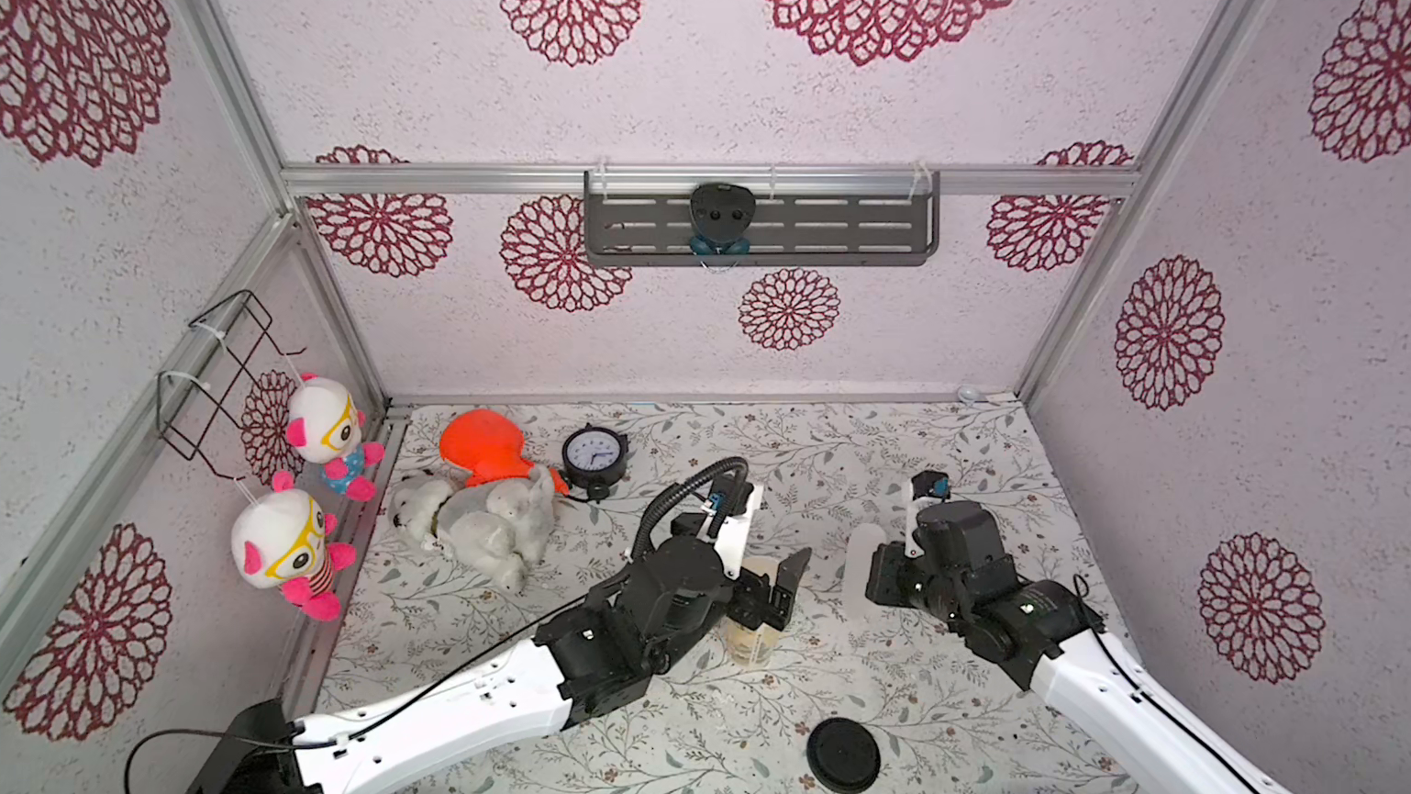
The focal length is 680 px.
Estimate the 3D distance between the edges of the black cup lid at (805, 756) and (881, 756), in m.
0.093
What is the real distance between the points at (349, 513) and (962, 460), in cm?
103.6
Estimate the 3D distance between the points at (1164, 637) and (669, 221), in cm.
89.8
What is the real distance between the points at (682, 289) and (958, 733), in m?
0.760
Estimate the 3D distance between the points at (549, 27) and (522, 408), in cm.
60.4
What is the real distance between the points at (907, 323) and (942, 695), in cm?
61.1
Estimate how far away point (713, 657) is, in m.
0.932
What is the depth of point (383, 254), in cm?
105.6
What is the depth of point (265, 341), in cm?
86.7
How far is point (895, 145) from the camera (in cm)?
93.2
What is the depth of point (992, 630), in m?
0.563
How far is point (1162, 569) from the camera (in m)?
0.947
